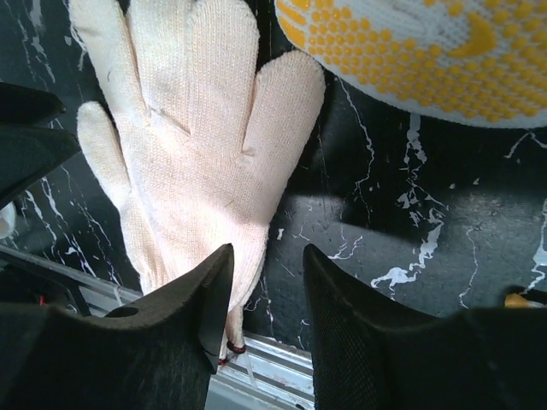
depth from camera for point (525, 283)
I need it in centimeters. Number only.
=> 13.3
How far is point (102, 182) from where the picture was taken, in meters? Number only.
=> 0.213
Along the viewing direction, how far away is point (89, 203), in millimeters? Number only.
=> 261
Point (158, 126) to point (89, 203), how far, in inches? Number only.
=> 5.4
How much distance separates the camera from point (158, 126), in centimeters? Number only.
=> 16.3
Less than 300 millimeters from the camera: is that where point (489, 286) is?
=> Yes.
